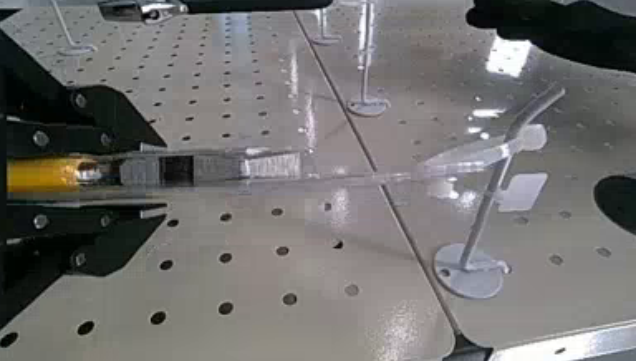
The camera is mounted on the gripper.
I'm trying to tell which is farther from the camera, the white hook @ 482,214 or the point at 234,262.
point at 234,262
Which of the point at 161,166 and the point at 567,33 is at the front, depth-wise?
point at 161,166
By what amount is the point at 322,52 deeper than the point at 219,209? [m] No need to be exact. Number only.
0.20
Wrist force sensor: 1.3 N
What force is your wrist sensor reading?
1.3 N
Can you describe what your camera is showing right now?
A black gripper with a yellow part sits at the left in front of a pale perforated panel with several white hook-like fittings, and a clear plastic item stretches towards one of them.
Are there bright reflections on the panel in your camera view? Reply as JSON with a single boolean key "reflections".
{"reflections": true}
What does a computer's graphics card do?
It renders images and video so they can be shown on a display.
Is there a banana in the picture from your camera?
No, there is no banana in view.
